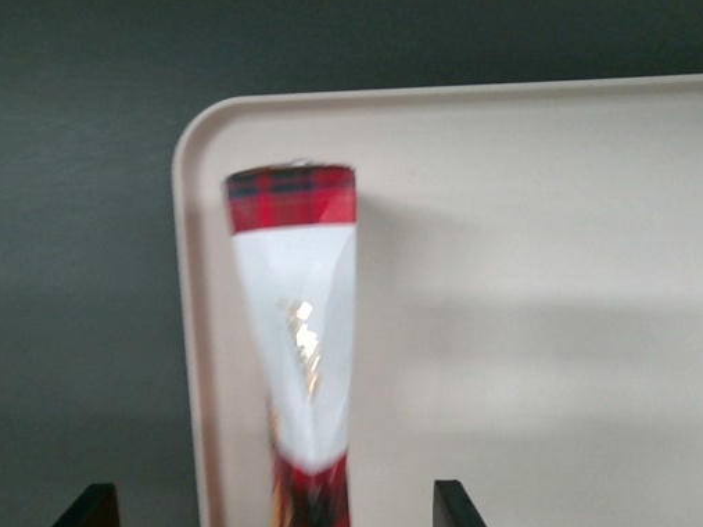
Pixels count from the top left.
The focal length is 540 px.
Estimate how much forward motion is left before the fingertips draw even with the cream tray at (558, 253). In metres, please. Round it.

Roughly 0.12 meters.

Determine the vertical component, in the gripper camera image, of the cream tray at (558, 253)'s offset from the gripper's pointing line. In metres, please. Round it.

Up by 0.06 meters.

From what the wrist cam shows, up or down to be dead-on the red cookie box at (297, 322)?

Up.

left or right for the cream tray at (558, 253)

Right.

